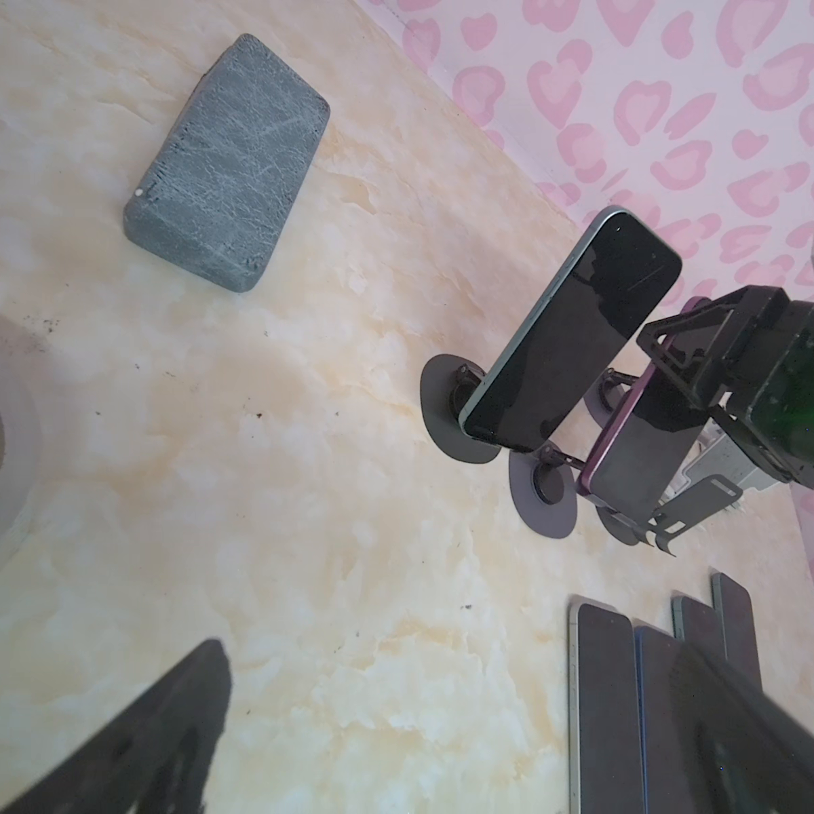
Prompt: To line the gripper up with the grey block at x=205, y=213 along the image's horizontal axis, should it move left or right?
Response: Left

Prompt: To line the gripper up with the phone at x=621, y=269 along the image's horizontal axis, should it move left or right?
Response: Right

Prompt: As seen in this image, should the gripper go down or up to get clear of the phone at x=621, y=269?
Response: Down

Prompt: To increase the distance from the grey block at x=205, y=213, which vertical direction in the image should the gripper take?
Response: Down

